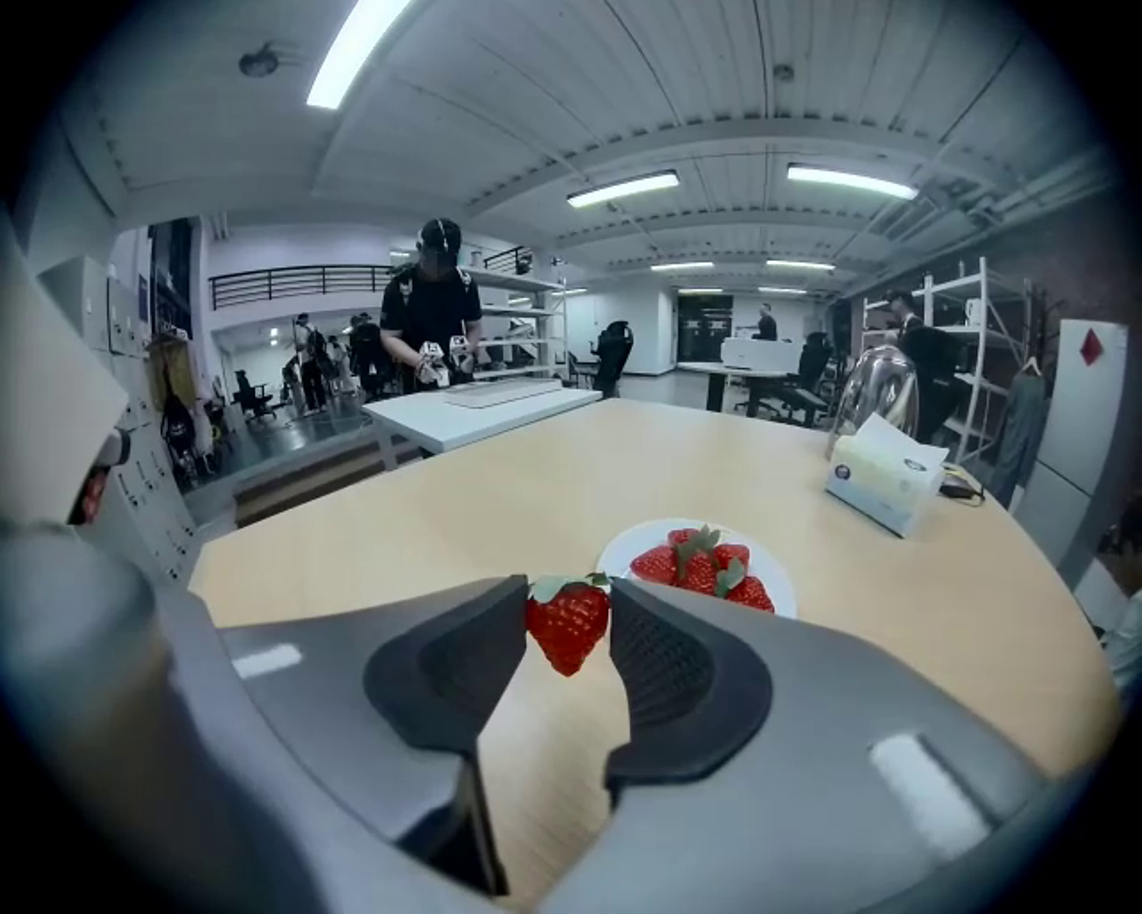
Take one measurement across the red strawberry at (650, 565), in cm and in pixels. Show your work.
True size ≈ 3.3 cm
Edge pixels: (630, 565), (677, 565)
Apparent size = 677 − 630 = 47 px
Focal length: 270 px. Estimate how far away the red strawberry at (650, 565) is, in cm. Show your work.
Distance from the camera = focal length × true size / apparent size = 270 × 3.3 / 47 = 19.0 cm
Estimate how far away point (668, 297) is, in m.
4.769
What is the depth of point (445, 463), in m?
0.427
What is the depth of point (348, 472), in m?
1.929
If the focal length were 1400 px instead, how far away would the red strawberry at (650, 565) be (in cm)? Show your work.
Distance from the camera = focal length × true size / apparent size = 1400 × 3.3 / 47 = 98.3 cm
